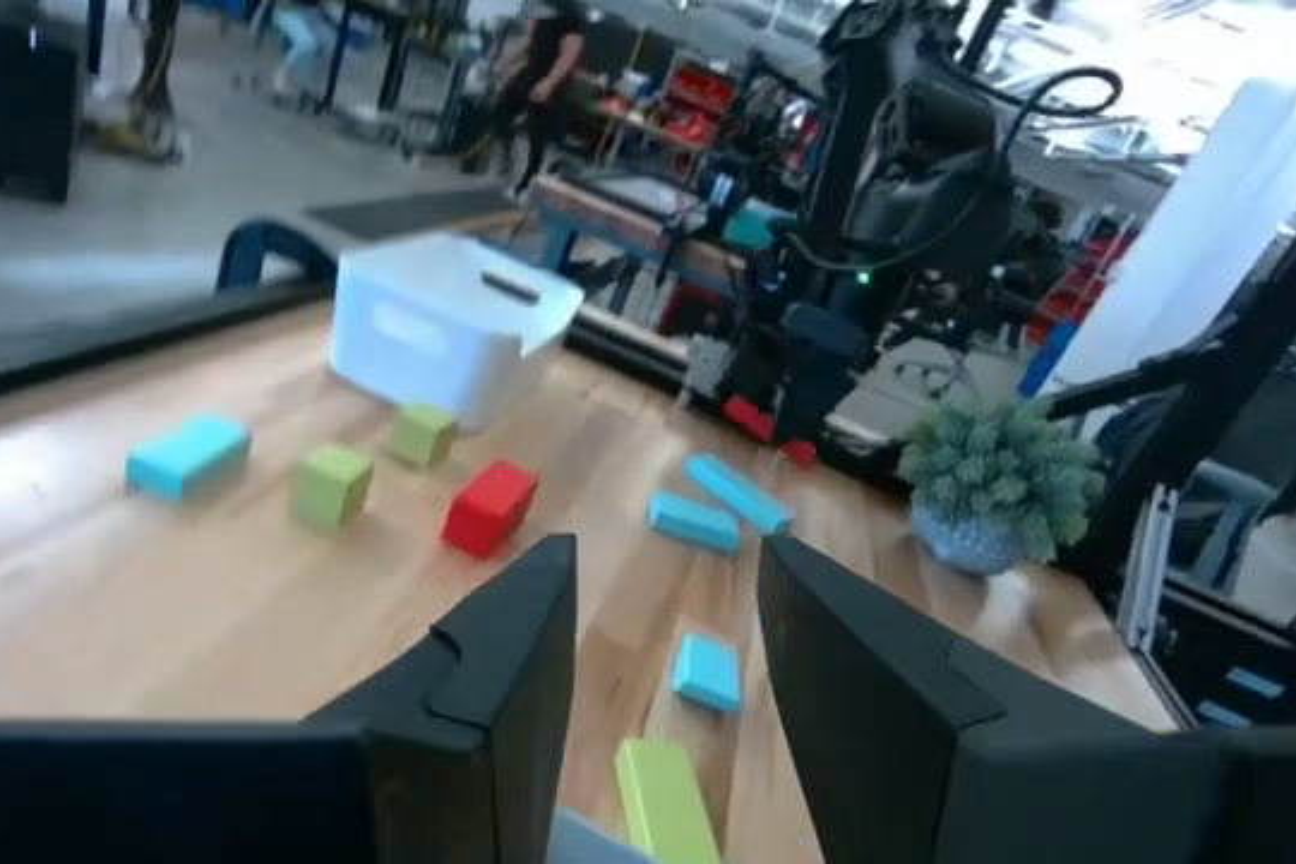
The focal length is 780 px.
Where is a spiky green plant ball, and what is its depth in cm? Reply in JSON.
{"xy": [997, 466], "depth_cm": 57.4}
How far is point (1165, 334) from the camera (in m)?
2.522
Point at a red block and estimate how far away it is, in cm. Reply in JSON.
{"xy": [490, 505], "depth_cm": 41.2}
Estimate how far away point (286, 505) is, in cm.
39.3
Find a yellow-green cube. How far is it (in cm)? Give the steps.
Position in the image: (330, 488)
Edges: (319, 529), (340, 447)
Apparent span = √((340 − 319)² + (529 − 447)²) = 85 px
Real span ≈ 4.2 cm
Distance from the camera = focal length × real span / apparent span = 780 × 4.2 / 85 = 38.5 cm
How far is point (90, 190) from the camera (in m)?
3.182
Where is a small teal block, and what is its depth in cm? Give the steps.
Position in the image: (687, 519)
Edges: (648, 508), (737, 536)
Apparent span = √((737 − 648)² + (536 − 508)²) = 93 px
Real span ≈ 6.3 cm
Distance from the camera = focal length × real span / apparent span = 780 × 6.3 / 93 = 52.8 cm
